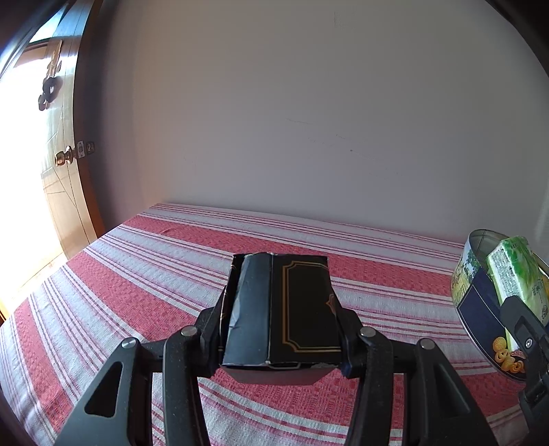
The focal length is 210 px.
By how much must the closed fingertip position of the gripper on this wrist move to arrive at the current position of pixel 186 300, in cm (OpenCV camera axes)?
(-10.1, 3.8, 8.6)

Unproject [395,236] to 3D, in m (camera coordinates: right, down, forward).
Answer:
(0.220, 0.002, 0.345)

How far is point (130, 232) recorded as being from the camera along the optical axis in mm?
367

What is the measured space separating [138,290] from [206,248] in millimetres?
124

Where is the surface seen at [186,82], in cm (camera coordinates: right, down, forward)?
(-20.5, -35.3, 36.0)

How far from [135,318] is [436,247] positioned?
0.475m

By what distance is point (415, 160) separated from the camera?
308mm

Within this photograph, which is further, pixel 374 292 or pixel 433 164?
pixel 433 164

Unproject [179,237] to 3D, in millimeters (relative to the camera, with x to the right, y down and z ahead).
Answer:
(-169, 4, 346)

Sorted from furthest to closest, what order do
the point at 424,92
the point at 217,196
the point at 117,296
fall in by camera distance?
the point at 217,196 → the point at 424,92 → the point at 117,296

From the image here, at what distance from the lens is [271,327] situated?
78mm

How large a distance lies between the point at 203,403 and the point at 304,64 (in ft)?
1.584

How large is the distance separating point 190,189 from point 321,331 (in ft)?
1.634

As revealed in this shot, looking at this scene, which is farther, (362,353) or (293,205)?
(293,205)

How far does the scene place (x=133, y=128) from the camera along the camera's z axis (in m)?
0.456

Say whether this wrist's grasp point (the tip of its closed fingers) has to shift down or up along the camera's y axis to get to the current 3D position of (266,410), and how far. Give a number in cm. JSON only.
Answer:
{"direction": "down", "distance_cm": 9.3}

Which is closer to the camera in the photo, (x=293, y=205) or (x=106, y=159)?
(x=293, y=205)

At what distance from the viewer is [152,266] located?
271 mm

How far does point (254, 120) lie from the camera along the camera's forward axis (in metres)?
0.370

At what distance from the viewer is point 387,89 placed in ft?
0.868

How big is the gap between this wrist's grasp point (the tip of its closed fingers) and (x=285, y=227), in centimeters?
25.4

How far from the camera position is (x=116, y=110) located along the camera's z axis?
1.447ft

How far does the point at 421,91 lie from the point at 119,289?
573 millimetres

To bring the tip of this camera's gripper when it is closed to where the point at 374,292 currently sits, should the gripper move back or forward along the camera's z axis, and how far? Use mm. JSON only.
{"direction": "forward", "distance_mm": 94}

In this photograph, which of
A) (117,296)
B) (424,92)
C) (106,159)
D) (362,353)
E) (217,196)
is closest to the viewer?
(362,353)

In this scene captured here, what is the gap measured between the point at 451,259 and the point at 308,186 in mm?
306

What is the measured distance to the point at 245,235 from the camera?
0.352 meters
